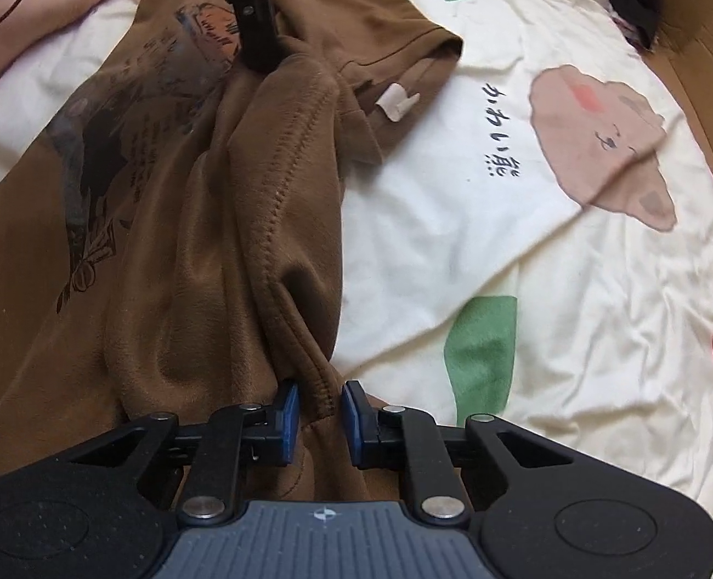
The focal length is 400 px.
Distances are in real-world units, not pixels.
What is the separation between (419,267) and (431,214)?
3.8cm

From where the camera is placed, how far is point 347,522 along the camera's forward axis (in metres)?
0.054

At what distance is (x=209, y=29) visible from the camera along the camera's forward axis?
9.46 inches

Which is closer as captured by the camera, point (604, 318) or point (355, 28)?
point (604, 318)

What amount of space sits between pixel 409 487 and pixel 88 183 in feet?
0.761

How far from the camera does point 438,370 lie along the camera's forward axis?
21.0 centimetres

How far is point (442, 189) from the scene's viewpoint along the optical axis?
0.252m

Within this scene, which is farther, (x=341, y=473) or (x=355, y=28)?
(x=355, y=28)

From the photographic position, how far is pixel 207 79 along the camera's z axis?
214mm

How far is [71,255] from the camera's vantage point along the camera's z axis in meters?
0.185

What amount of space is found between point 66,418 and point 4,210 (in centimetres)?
13.7

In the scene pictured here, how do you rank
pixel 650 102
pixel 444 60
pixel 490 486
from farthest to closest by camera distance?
pixel 650 102
pixel 444 60
pixel 490 486

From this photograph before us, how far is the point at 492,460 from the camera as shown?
7.1 centimetres

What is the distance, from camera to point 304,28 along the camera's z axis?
0.230 m

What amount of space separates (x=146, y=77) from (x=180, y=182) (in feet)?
0.325

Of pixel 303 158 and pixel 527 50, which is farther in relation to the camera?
pixel 527 50

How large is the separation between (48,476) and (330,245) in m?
0.121

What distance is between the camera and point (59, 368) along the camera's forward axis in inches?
5.87

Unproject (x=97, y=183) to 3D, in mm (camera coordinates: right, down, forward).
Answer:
(-146, -62, 194)

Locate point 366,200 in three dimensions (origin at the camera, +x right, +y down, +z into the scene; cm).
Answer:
(0.6, -5.2, 23.9)

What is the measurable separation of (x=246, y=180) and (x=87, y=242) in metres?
0.111

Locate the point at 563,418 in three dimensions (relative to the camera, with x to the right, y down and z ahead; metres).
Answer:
(0.122, 0.074, 0.210)

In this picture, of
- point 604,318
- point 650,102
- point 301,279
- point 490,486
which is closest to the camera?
point 490,486
